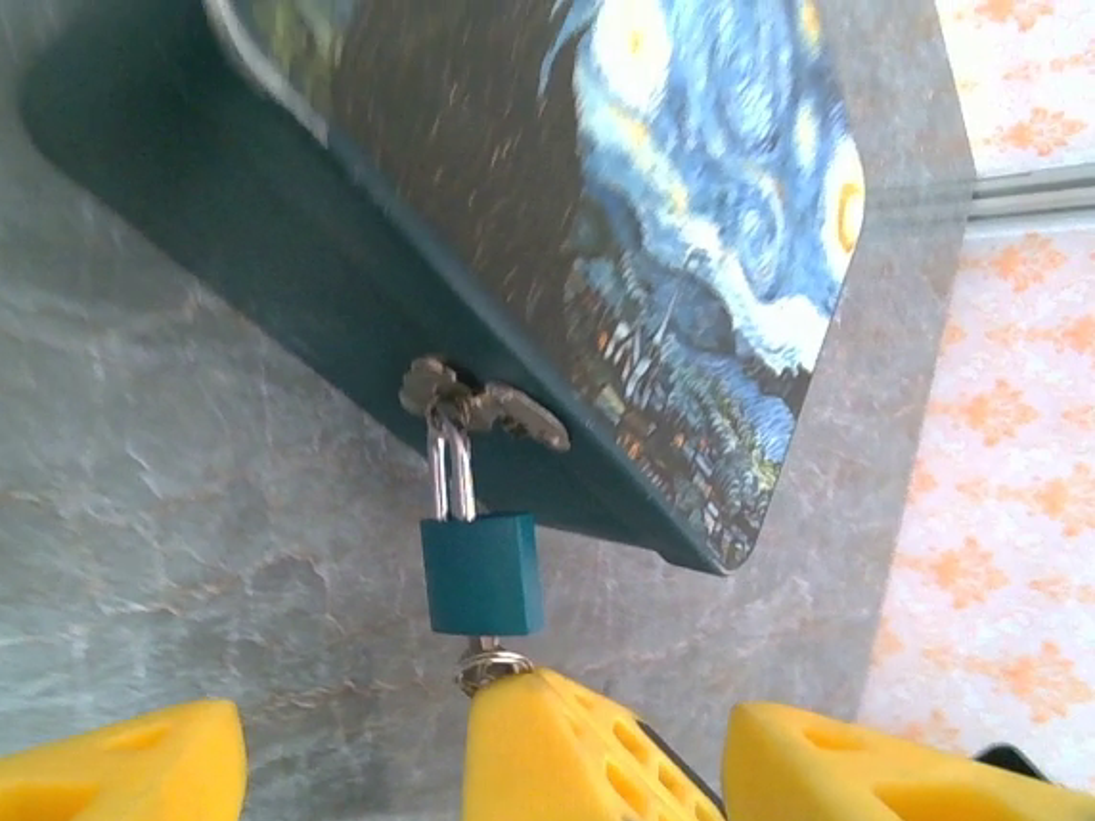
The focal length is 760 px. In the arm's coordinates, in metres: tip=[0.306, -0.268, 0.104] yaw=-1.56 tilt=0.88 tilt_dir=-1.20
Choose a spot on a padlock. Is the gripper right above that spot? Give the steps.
Padlock: pixel (479, 559)
Going straight down, the gripper lands at: (149, 583)
Error right in the image ≈ 0.043 m
Error up in the image ≈ 0.005 m
Image right, in the arm's axes = (cos(yaw), sin(yaw)) = (cos(-1.56), sin(-1.56)) = (0.011, -1.000)
Image up, in the arm's axes = (-sin(yaw), cos(yaw)) = (1.000, 0.011)
Move = error right × image right + error up × image up = 0.043 × (0.011, -1.000) + 0.005 × (1.000, 0.011) = (0.005, -0.043) m
New position = tip + move = (0.306, -0.268) + (0.005, -0.043) = (0.311, -0.311) m
Length of the move = √(0.005² + (-0.043)²) = 0.043 m
Lined up (within 0.02 m)? 0.043 ≥ 0.02, so no
